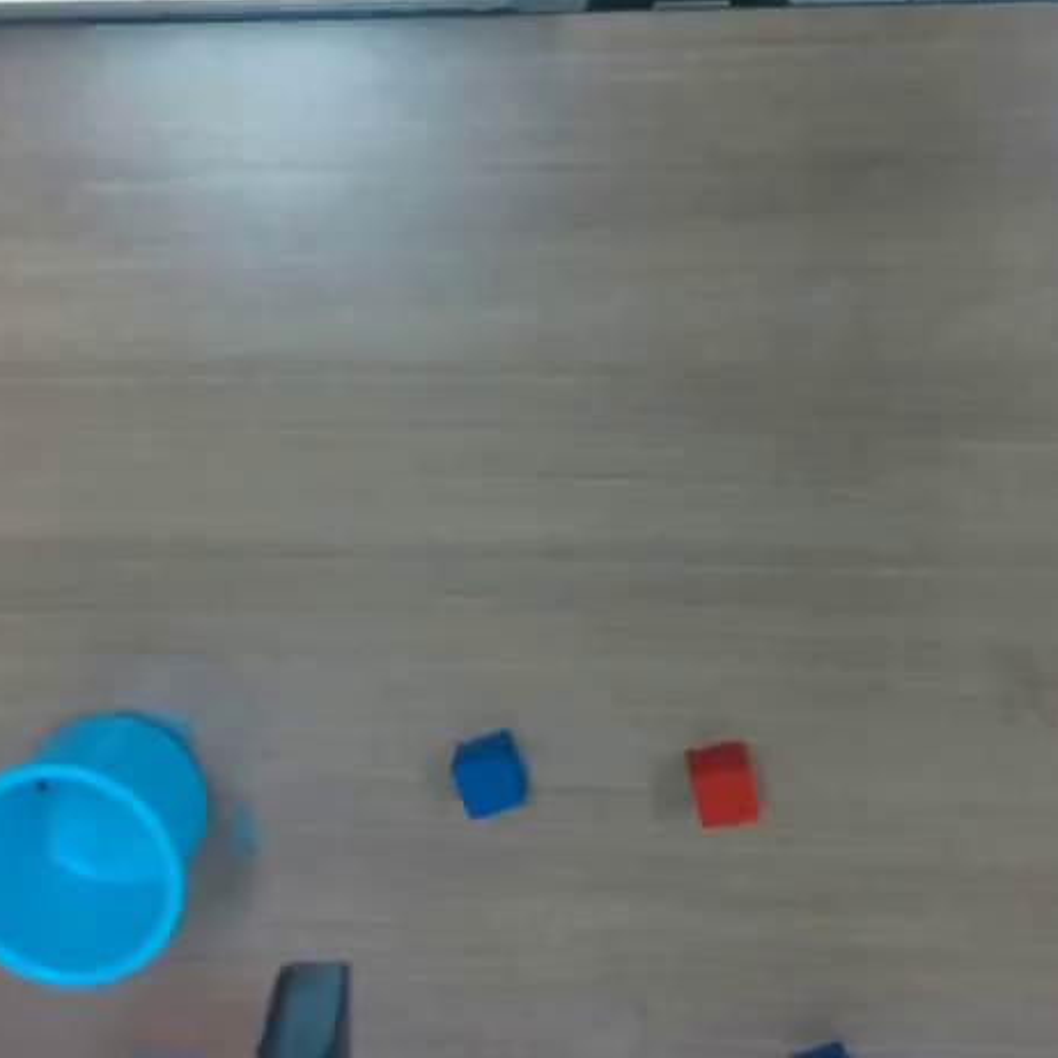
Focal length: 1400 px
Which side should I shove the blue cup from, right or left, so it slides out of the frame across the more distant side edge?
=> left
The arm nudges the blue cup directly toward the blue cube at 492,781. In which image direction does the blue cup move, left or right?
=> right
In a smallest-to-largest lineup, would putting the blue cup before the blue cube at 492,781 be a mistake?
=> yes
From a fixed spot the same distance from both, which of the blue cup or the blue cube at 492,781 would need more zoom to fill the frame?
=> the blue cube
